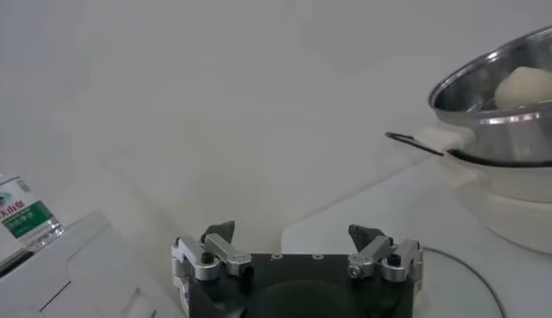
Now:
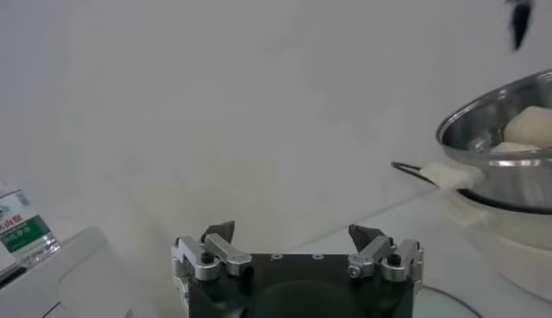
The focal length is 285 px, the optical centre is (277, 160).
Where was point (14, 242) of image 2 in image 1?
[18, 227]
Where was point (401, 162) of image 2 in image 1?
[394, 132]
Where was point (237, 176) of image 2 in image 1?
[234, 154]
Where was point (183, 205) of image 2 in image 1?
[182, 186]
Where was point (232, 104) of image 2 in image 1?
[225, 81]
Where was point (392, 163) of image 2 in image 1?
[386, 133]
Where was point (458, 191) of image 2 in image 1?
[449, 152]
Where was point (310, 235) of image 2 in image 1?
[309, 209]
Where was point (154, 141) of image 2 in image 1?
[149, 123]
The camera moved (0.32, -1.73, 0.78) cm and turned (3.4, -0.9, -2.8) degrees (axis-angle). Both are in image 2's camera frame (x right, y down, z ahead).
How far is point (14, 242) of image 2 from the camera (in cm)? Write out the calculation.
Same point in image 1: (18, 227)
Lens distortion: small
Corrected for the turn = (18, 227) rotated by (-3.4, 0.9, 2.8) degrees = (19, 231)
Disparity in y = 231 − 242 = -11 px
Pixels from centre = 231 − 160 = 71 px
Depth = (focal length × move down − pixels from centre × move ahead) ÷ disparity = (285 × (-1.73) − 71 × 0.78) ÷ (-11) = (-493.05 − 55.38) ÷ (-11) = -548.43 ÷ (-11) = 49.9 cm
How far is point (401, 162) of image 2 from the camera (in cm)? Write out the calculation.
Same point in image 1: (394, 132)
Lens distortion: small
Corrected for the turn = (394, 132) rotated by (-3.4, 0.9, 2.8) degrees = (400, 155)
Disparity in y = 155 − 162 = -7 px, too small to triangulate
Depth ≈ 69.2 cm
